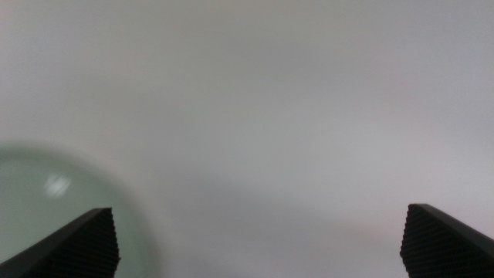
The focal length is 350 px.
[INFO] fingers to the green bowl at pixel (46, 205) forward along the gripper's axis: 9.9 cm
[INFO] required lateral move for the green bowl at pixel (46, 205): Left
